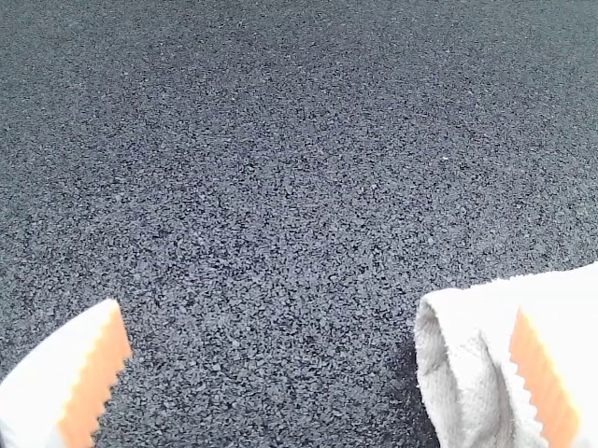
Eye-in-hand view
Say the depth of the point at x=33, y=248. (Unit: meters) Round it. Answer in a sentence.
The point at x=33, y=248 has a depth from the camera of 0.18m.

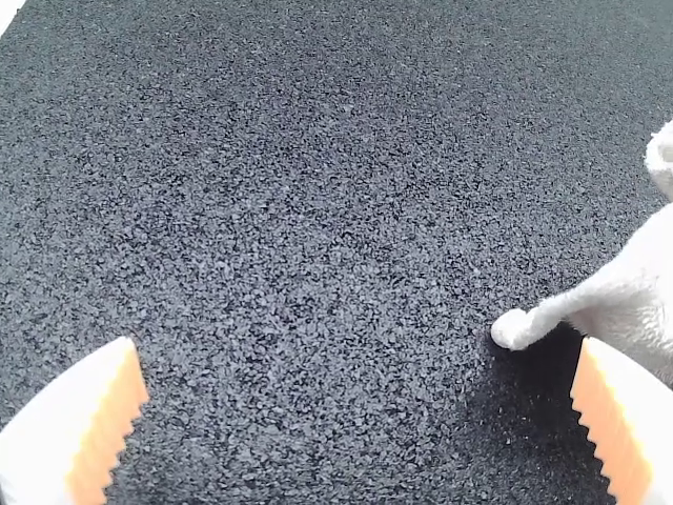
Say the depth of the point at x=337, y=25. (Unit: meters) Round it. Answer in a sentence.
The point at x=337, y=25 has a depth from the camera of 0.25m.

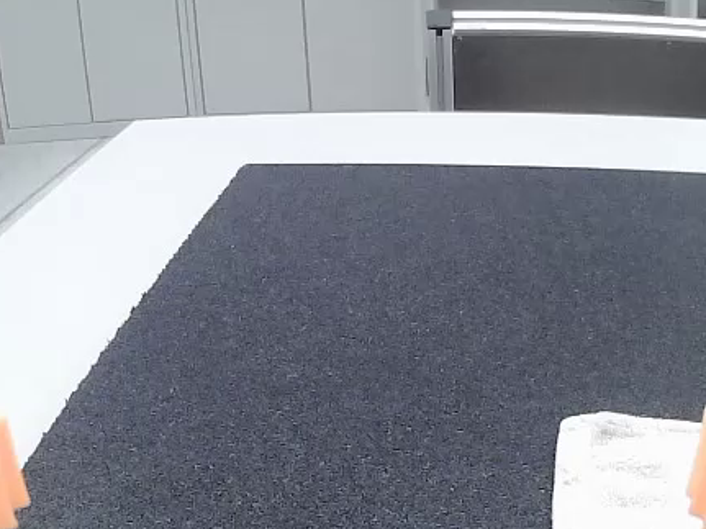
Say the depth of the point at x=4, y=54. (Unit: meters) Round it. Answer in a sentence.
The point at x=4, y=54 has a depth from the camera of 3.64m.

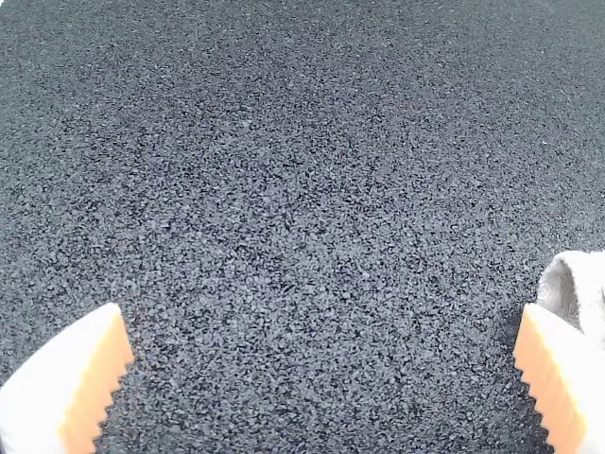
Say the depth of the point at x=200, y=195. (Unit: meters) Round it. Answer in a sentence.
The point at x=200, y=195 has a depth from the camera of 0.19m.

